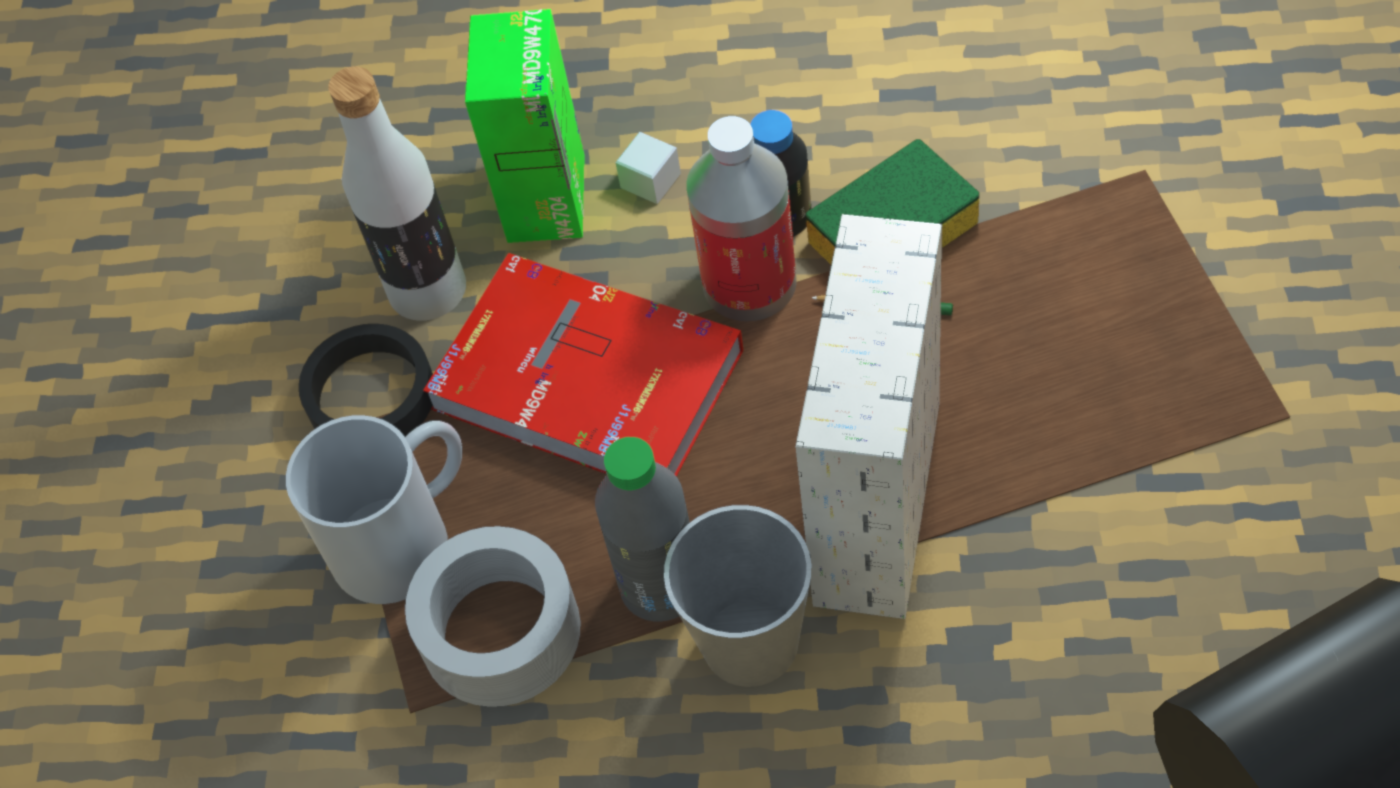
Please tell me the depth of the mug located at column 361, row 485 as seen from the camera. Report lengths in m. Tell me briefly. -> About 1.34 m from the camera.
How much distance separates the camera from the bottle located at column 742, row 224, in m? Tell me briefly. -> Estimated at 1.32 m.
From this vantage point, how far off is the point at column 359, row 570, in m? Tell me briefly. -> Roughly 1.28 m.
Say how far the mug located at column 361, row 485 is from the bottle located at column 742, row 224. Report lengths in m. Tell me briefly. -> That's roughly 0.32 m.
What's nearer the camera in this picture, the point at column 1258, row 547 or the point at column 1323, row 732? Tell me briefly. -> Pretty sure it's the point at column 1323, row 732.
